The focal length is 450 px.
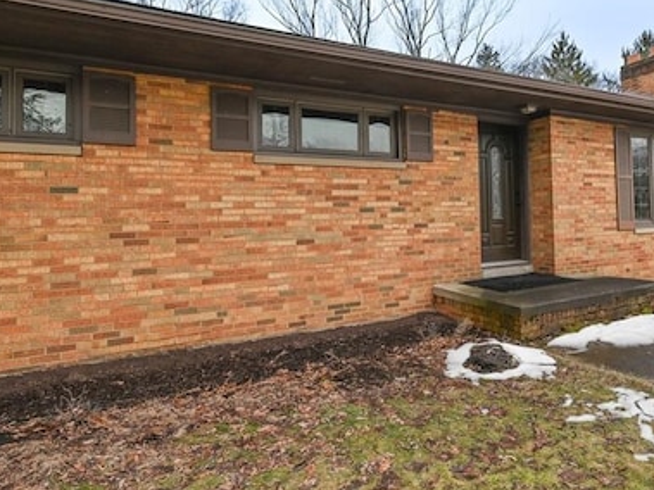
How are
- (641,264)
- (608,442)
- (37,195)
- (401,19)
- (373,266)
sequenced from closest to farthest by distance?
(608,442) < (37,195) < (373,266) < (641,264) < (401,19)

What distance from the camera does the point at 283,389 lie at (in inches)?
146

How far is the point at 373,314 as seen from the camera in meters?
5.32

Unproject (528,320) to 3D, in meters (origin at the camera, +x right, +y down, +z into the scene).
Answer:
(2.02, 0.75, 4.28)

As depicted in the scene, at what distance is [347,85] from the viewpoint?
15.9 feet

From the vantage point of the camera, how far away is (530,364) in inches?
147

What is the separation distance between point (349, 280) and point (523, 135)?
11.2 feet

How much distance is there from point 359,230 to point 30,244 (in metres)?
2.95

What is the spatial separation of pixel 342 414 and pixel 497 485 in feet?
3.90

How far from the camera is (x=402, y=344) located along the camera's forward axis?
4.57m

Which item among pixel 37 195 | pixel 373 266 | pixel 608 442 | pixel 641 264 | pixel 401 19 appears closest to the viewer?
pixel 608 442

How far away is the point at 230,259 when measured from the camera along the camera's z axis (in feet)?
15.6

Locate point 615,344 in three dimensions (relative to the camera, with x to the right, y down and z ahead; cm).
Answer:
(283, 98, 408)

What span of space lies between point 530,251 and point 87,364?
535 centimetres

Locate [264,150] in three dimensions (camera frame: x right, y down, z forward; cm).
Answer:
(-62, -101, 486)

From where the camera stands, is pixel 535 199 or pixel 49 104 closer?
pixel 49 104

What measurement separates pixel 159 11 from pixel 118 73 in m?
1.00

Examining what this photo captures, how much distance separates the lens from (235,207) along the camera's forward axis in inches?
187

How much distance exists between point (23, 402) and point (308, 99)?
350cm

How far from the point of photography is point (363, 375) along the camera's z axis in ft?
12.7

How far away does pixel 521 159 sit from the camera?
6182mm

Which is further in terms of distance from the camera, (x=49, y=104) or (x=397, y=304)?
(x=397, y=304)

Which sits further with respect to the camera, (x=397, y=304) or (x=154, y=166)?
(x=397, y=304)
